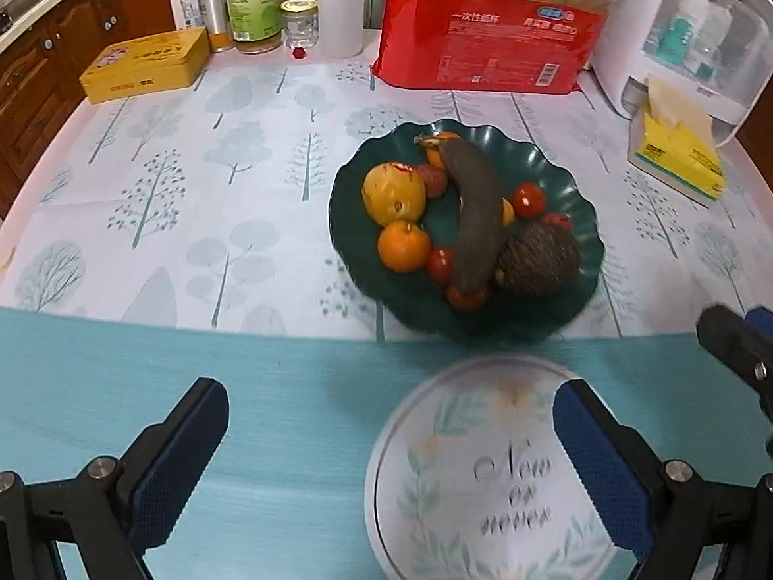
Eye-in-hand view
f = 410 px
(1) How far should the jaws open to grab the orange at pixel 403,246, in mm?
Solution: 41
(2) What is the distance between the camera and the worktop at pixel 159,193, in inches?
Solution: 14.0
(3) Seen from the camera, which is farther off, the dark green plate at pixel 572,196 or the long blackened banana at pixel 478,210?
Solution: dark green plate
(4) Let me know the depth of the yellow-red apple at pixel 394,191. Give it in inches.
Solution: 12.1
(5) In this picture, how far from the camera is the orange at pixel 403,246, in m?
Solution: 0.300
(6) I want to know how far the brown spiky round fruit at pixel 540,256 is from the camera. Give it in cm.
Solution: 27.7
